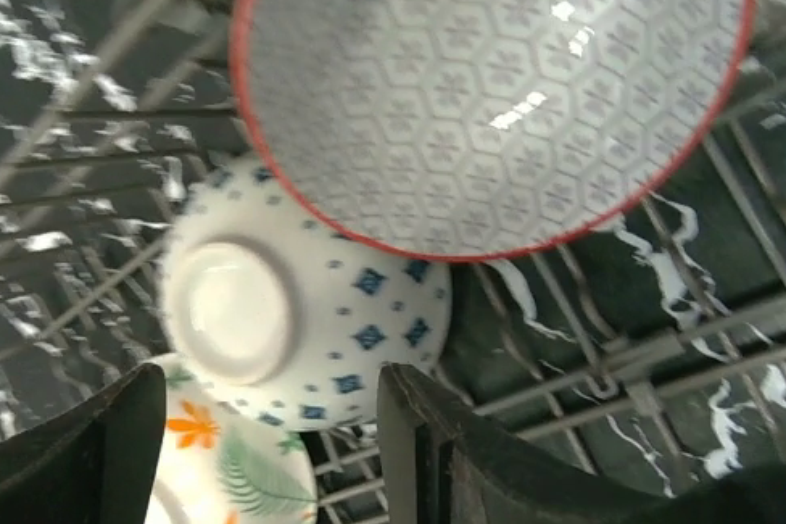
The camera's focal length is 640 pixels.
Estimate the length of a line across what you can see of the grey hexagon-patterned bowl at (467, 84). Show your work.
True size ≈ 11.7 cm
Opposite edges: (234, 86), (732, 86)
Apparent size = 732 - 234 = 498 px
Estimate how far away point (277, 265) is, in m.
0.200
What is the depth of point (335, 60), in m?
0.186
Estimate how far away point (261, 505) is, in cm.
26.8
